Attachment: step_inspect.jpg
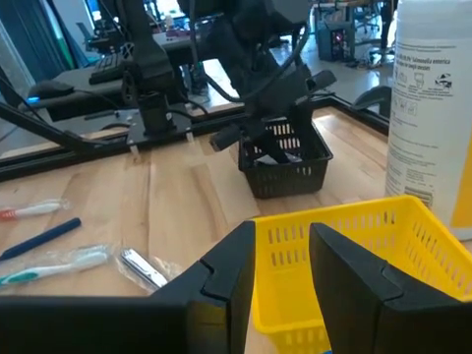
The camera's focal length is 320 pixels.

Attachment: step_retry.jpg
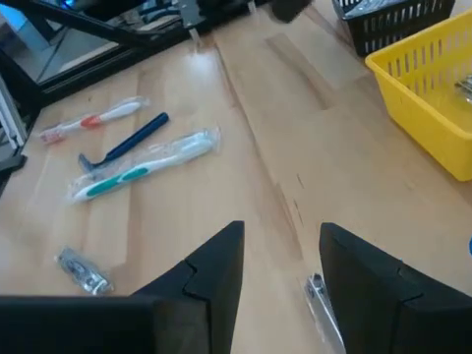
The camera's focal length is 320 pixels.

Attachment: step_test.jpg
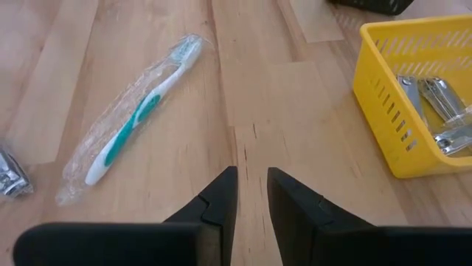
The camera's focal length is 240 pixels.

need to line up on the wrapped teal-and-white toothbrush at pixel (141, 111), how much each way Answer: Just 8.7 centimeters to the left and 0.4 centimeters up.
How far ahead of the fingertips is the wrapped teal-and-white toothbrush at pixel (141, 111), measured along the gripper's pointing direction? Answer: That'd be 9.5 centimeters.
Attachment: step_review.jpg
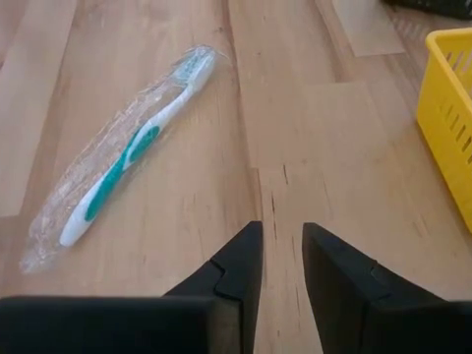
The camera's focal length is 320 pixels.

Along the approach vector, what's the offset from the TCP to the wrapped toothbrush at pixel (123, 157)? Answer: I'd say 9.0 centimeters.
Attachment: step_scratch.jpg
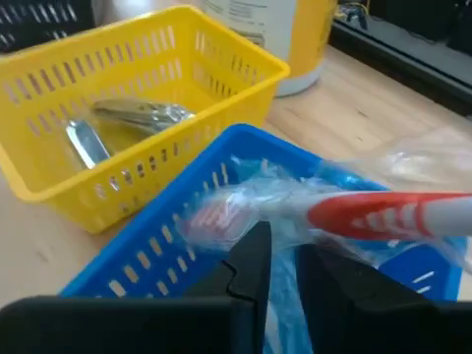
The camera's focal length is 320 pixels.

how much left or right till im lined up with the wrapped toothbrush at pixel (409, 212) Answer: About 2.2 centimeters to the right, I think.
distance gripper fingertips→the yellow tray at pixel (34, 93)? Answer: Something like 18.8 centimeters.
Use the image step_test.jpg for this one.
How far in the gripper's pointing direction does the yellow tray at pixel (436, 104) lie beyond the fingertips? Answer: Around 9.6 centimeters forward.
